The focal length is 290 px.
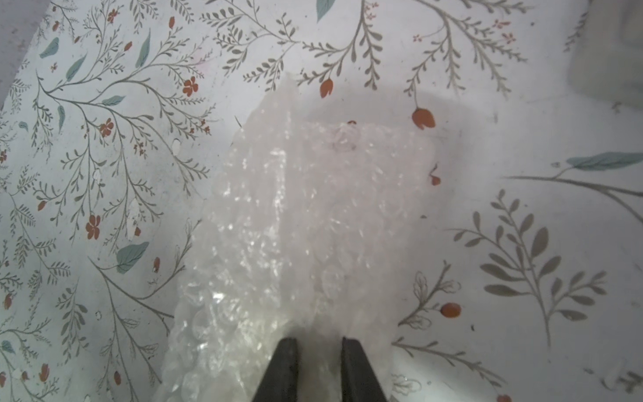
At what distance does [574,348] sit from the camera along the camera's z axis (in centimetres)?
11.0

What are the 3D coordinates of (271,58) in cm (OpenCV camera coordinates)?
(-3.2, -8.5, 18.4)

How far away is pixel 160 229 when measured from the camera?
0.652 ft

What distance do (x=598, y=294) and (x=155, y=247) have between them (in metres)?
0.231

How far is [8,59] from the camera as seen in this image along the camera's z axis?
35.7 centimetres

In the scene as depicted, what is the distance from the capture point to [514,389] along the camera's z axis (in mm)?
115

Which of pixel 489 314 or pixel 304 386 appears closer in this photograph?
pixel 304 386

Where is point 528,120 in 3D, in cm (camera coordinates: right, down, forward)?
(8.9, -3.3, 12.6)

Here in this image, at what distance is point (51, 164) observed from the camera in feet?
0.863

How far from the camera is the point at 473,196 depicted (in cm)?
13.0

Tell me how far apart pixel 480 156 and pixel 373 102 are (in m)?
0.058

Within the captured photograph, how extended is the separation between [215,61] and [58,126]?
18.4 cm

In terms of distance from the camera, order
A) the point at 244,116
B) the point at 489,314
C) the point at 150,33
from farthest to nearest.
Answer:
the point at 150,33 → the point at 244,116 → the point at 489,314

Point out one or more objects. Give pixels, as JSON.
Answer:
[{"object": "wrap", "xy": [266, 229]}]

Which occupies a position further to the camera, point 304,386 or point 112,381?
point 112,381

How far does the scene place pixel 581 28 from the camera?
4.85 inches

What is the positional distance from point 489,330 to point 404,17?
0.479ft

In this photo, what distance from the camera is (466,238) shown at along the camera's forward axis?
5.06 inches
